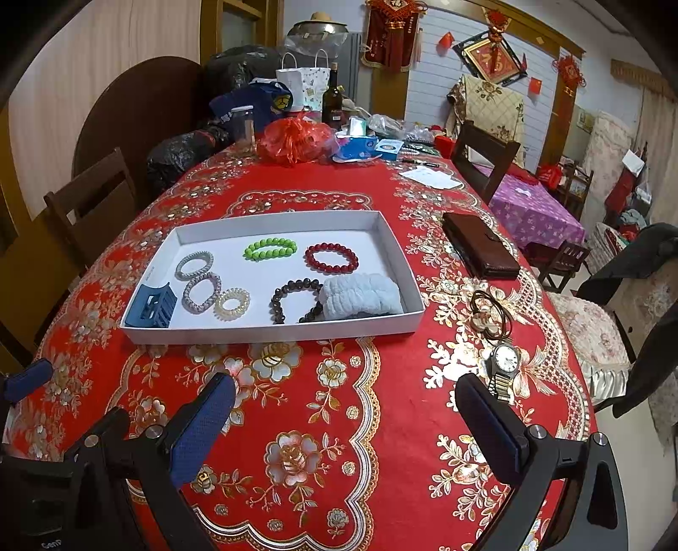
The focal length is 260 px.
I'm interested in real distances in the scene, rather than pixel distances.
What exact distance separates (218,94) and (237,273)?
4.217ft

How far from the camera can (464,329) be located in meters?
0.278

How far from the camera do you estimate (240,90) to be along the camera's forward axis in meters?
0.621

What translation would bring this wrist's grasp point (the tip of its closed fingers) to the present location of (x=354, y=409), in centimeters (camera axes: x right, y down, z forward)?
(1.1, 5.8, 8.5)

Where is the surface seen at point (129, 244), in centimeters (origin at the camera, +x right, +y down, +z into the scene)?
(-42.3, -11.3, 38.7)

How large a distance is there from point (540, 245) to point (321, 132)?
61.77 inches

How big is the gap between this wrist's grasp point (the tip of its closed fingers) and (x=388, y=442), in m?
0.111

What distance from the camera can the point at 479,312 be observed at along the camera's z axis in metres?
0.291

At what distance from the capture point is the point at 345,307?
0.236m

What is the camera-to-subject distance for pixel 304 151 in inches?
25.40

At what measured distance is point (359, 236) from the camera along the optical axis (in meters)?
0.393

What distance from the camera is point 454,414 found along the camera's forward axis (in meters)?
0.209

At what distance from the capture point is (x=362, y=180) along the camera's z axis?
1.870 feet

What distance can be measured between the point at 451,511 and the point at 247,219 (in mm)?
441

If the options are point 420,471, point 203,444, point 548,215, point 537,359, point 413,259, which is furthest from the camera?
point 548,215

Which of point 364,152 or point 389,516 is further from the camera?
point 364,152

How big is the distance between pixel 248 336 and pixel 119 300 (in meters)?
0.248

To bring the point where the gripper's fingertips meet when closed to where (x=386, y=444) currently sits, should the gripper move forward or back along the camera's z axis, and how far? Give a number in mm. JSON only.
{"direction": "forward", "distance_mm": 64}

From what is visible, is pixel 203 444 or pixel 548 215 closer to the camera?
pixel 203 444

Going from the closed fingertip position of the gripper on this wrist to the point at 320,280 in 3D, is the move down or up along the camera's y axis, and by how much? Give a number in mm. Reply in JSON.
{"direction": "up", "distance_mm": 62}

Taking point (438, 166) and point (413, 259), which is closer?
point (413, 259)

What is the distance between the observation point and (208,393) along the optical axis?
84 millimetres

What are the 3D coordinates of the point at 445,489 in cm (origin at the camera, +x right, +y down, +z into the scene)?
(8.6, 15.5, 16.2)

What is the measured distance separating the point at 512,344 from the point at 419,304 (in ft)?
0.444

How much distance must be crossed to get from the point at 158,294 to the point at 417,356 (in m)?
0.307

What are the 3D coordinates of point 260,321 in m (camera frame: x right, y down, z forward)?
(-0.087, 0.022, 0.273)

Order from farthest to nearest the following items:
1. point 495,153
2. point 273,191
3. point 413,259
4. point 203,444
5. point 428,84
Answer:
point 428,84, point 495,153, point 273,191, point 413,259, point 203,444
